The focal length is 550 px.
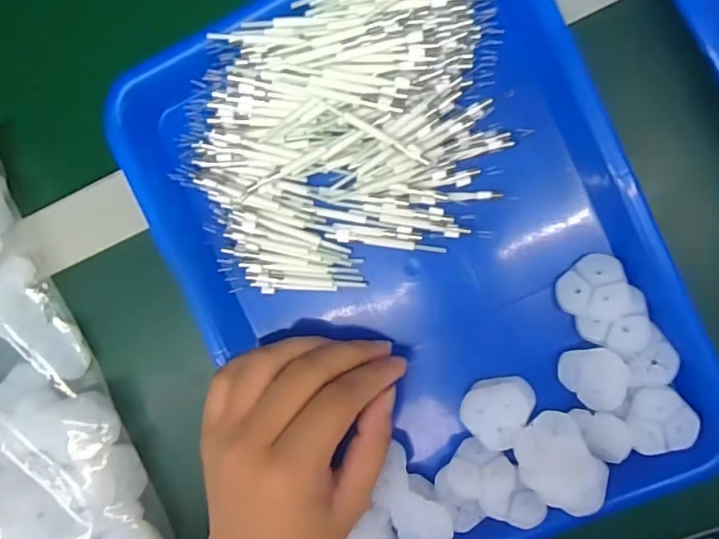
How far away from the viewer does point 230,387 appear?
294mm

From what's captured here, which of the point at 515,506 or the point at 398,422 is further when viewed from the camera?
the point at 398,422

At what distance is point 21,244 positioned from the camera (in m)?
0.351

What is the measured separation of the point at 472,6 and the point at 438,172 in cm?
9.0

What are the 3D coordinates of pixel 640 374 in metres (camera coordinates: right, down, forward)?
(0.154, 0.057, 0.291)

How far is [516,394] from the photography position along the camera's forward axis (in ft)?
1.004

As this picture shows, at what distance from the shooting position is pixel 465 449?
1.030ft

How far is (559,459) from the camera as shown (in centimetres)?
28.6

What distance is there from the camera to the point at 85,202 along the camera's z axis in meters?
0.356

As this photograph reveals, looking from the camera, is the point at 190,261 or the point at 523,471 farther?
the point at 190,261

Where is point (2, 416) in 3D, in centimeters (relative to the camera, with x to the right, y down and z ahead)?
(-21.8, 9.0, 34.8)

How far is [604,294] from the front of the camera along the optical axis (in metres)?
0.289

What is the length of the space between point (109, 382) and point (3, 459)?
7.5 cm

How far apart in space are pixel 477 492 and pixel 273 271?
0.170 meters

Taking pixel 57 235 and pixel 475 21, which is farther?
pixel 57 235

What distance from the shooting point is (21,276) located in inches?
13.73

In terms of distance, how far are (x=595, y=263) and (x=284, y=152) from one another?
184 mm

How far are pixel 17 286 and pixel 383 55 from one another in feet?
0.857

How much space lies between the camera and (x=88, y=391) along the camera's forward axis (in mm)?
351

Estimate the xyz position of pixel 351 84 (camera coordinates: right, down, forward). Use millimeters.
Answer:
(-3, -100, 297)

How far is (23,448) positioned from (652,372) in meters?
0.370
